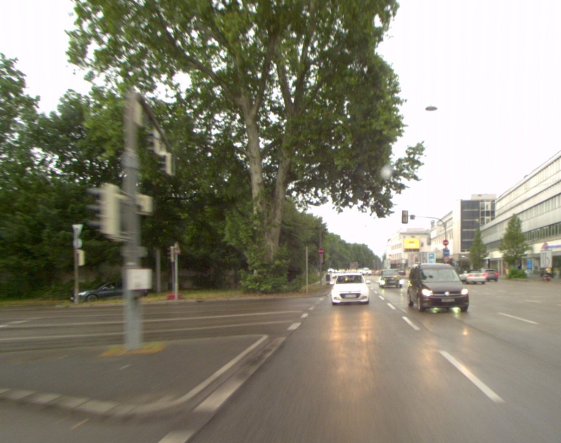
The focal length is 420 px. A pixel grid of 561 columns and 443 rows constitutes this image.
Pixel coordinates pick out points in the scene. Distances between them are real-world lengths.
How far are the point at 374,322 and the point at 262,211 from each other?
16.0 m

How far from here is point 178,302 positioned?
25.7 m

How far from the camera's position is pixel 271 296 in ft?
88.9

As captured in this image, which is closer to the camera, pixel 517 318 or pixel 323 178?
pixel 517 318

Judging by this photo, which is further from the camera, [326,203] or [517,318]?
[326,203]

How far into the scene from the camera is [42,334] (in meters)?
14.4

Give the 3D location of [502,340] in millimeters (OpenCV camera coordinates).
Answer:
(5032, 2654, 8631)

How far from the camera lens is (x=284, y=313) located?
56.2 feet

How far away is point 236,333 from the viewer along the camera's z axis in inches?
488

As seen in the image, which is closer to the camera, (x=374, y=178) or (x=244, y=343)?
(x=244, y=343)

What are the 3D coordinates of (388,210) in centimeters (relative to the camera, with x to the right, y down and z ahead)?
(912, -89, 3414)

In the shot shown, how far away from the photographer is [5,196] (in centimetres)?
3137

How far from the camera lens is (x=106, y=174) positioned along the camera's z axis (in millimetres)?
37384

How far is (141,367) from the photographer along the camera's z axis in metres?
7.61

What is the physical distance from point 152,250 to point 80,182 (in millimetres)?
10279

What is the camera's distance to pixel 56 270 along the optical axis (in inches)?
1259

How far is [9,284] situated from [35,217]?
540cm

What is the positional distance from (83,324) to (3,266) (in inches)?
695

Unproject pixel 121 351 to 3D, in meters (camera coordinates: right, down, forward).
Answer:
(-3.39, 2.91, 9.72)

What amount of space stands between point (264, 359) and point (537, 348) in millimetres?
5489

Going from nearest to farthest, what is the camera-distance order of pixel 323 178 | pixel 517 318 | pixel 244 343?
1. pixel 244 343
2. pixel 517 318
3. pixel 323 178

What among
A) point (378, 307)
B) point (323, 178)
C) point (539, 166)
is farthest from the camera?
point (539, 166)

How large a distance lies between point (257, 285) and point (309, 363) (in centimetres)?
2029
